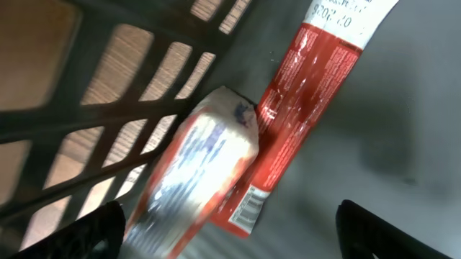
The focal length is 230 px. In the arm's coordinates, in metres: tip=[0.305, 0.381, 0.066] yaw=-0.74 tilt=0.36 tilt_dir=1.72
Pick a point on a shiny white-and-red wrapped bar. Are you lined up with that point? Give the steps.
Shiny white-and-red wrapped bar: at (198, 173)
Where the gripper would land: (245, 180)
Gap right in the picture ~ -0.010 m
Gap up in the picture ~ 0.018 m
Picture right, in the arm's axes = (cos(yaw), sin(yaw)) = (cos(-0.74), sin(-0.74)) = (0.738, -0.674)
Picture up, in the arm's axes = (-sin(yaw), cos(yaw)) = (0.674, 0.738)
Move = gap right * picture right + gap up * picture up = -0.010 * (0.738, -0.674) + 0.018 * (0.674, 0.738) = (0.005, 0.020) m
New position = tip + move = (0.305, 0.381) + (0.005, 0.020) = (0.310, 0.401) m
Length of the move = sqrt(0.005**2 + 0.020**2) = 0.021 m
Lined up (within 0.02 m)? 0.021 >= 0.02, so no
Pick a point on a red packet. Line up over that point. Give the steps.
Red packet: at (310, 93)
Where the gripper would land: (245, 180)
Gap right in the picture ~ 0.028 m
Gap up in the picture ~ 0.046 m
Picture right, in the arm's axes = (cos(yaw), sin(yaw)) = (cos(-0.74), sin(-0.74)) = (0.738, -0.674)
Picture up, in the arm's axes = (-sin(yaw), cos(yaw)) = (0.674, 0.738)
Move = gap right * picture right + gap up * picture up = 0.028 * (0.738, -0.674) + 0.046 * (0.674, 0.738) = (0.052, 0.015) m
New position = tip + move = (0.305, 0.381) + (0.052, 0.015) = (0.357, 0.396) m
Length of the move = sqrt(0.052**2 + 0.015**2) = 0.054 m
Lined up before the move (within 0.02 m)? 0.054 >= 0.02, so no
